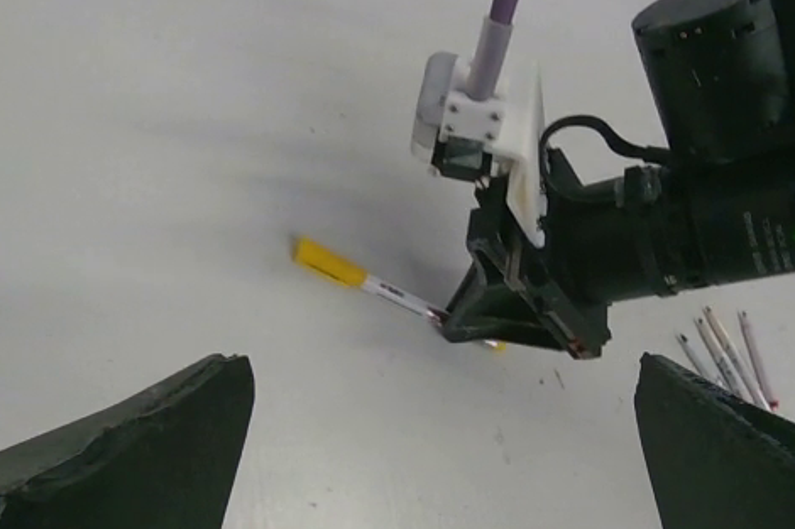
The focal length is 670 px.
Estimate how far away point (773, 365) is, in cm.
58.9
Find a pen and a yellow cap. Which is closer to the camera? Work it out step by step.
Pen: at (745, 320), depth ≈ 58.4 cm
Yellow cap: at (312, 256), depth ≈ 35.6 cm
Depths: 35.6 < 58.4
Closer to the camera: yellow cap
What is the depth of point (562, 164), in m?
0.312
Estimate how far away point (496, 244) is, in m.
0.282
